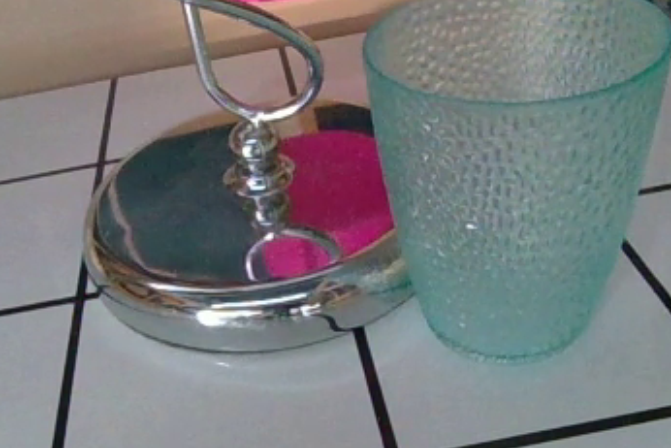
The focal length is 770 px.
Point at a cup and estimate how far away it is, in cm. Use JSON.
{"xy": [507, 196], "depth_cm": 19.7}
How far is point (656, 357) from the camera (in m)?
0.233
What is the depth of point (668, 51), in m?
0.179
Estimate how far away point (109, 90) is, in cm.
44.2
